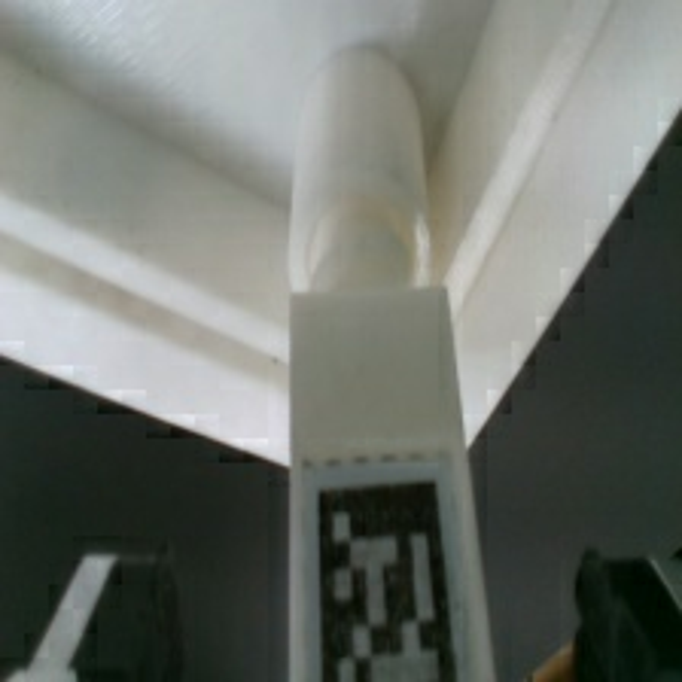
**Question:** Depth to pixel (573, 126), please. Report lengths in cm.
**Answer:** 9

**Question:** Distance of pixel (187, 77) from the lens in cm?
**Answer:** 12

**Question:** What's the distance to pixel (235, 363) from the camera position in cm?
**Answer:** 13

